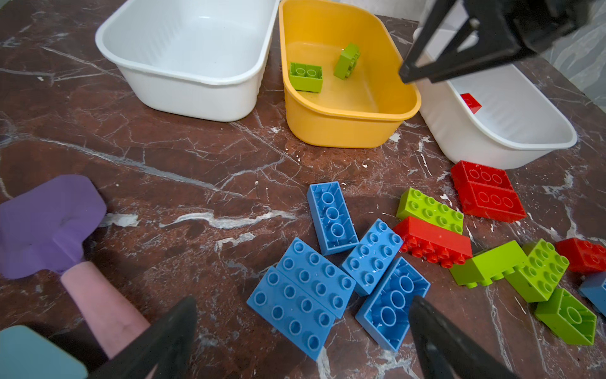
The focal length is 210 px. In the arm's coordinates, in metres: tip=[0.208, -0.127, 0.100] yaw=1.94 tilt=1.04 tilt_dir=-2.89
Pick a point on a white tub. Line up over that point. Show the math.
White tub: pixel (188, 50)
Where the gripper would land: (281, 320)
Offset right in the image ≈ -0.151 m
Offset up in the image ≈ 0.328 m
Image right, in the arm's axes = (cos(yaw), sin(yaw)) = (cos(1.94), sin(1.94)) = (-0.361, 0.933)
Image up, in the arm's axes = (-sin(yaw), cos(yaw)) = (-0.933, -0.361)
Move = offset right · image right + offset up · image up = -0.151 · (-0.361, 0.933) + 0.328 · (-0.933, -0.361) = (-0.252, -0.259) m
Target = tip + move = (0.208, -0.127) + (-0.252, -0.259) = (-0.044, -0.386) m
Distance to move = √((-0.252)² + (-0.259)²) = 0.361 m
Lined up before the move (within 0.02 m)? 0.361 ≥ 0.02, so no
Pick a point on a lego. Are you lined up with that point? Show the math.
Lego: pixel (278, 300)
Where the gripper would land: (281, 320)
Offset right in the image ≈ -0.003 m
Offset up in the image ≈ 0.013 m
Image right, in the arm's axes = (cos(yaw), sin(yaw)) = (cos(1.94), sin(1.94)) = (-0.361, 0.933)
Image up, in the arm's axes = (-sin(yaw), cos(yaw)) = (-0.933, -0.361)
Move = offset right · image right + offset up · image up = -0.003 · (-0.361, 0.933) + 0.013 · (-0.933, -0.361) = (-0.011, -0.007) m
Target = tip + move = (0.208, -0.127) + (-0.011, -0.007) = (0.197, -0.134) m
Distance to move = √((-0.011)² + (-0.007)²) = 0.013 m
Lined up (within 0.02 m)? 0.013 < 0.02, so yes
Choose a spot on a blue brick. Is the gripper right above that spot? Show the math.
Blue brick: pixel (382, 316)
Where the gripper would land: (281, 320)
Offset right in the image ≈ 0.084 m
Offset up in the image ≈ 0.002 m
Image right, in the arm's axes = (cos(yaw), sin(yaw)) = (cos(1.94), sin(1.94)) = (-0.361, 0.933)
Image up, in the arm's axes = (-sin(yaw), cos(yaw)) = (-0.933, -0.361)
Move = offset right · image right + offset up · image up = 0.084 · (-0.361, 0.933) + 0.002 · (-0.933, -0.361) = (-0.032, 0.078) m
Target = tip + move = (0.208, -0.127) + (-0.032, 0.078) = (0.176, -0.049) m
Distance to move = √((-0.032)² + 0.078²) = 0.084 m
Lined up (within 0.02 m)? 0.084 ≥ 0.02, so no
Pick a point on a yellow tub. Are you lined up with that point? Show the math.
Yellow tub: pixel (354, 115)
Where the gripper would land: (281, 320)
Offset right in the image ≈ 0.062 m
Offset up in the image ≈ 0.166 m
Image right, in the arm's axes = (cos(yaw), sin(yaw)) = (cos(1.94), sin(1.94)) = (-0.361, 0.933)
Image up, in the arm's axes = (-sin(yaw), cos(yaw)) = (-0.933, -0.361)
Move = offset right · image right + offset up · image up = 0.062 · (-0.361, 0.933) + 0.166 · (-0.933, -0.361) = (-0.177, -0.002) m
Target = tip + move = (0.208, -0.127) + (-0.177, -0.002) = (0.031, -0.129) m
Distance to move = √((-0.177)² + (-0.002)²) = 0.177 m
Lined up (within 0.02 m)? 0.177 ≥ 0.02, so no
